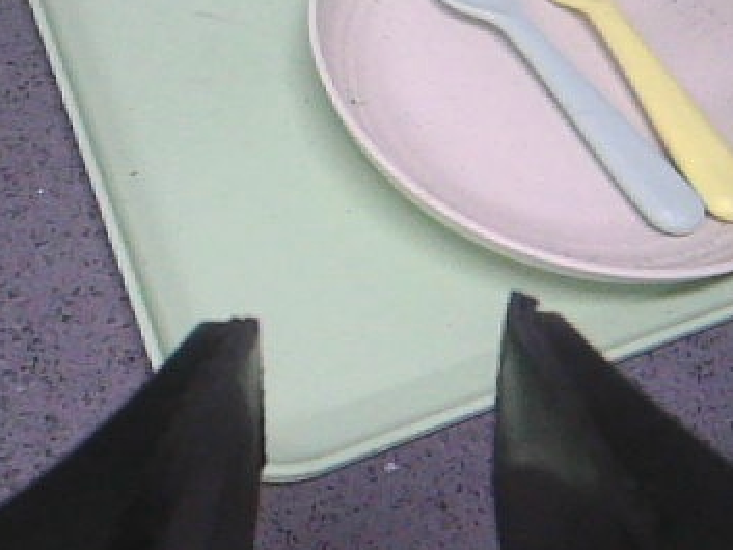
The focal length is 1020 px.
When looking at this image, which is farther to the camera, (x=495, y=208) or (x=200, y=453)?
(x=495, y=208)

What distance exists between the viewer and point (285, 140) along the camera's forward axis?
0.350 metres

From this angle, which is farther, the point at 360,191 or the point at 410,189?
the point at 360,191

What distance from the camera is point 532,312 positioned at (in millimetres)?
116

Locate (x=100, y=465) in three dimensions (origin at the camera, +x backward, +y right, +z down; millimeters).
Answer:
(-84, -21, 15)

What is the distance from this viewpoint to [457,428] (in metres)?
0.306

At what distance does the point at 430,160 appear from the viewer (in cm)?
35.1

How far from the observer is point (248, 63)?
0.367 meters

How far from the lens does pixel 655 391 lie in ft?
1.059

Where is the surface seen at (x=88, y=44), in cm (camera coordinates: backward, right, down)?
(-36.1, -10.0, -8.3)

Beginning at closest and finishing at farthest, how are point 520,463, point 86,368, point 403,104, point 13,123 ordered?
1. point 520,463
2. point 86,368
3. point 13,123
4. point 403,104

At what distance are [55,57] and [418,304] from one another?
14.7cm

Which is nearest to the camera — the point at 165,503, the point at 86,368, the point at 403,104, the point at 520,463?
the point at 165,503

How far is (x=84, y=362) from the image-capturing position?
0.300 meters

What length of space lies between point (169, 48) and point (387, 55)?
0.080 meters

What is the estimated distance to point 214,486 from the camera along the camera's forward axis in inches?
3.89

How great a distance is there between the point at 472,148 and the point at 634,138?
0.189 ft

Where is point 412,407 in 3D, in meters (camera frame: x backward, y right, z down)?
(-0.305, 0.013, 0.038)

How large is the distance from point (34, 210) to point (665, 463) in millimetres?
275

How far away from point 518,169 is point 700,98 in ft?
0.286

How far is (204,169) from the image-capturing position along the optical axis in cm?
34.0

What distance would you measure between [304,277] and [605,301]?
0.098 metres

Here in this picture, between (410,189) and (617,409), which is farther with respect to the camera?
(410,189)
